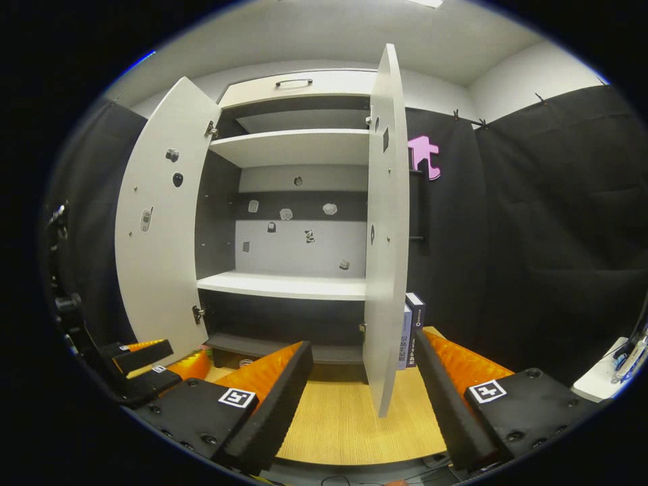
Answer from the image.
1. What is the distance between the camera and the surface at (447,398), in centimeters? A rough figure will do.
6 cm.
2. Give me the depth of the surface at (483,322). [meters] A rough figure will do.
0.89 m.
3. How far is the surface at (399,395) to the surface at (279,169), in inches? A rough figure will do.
40 in.
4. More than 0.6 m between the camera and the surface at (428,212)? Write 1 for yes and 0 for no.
1
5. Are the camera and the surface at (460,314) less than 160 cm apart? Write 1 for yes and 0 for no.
1
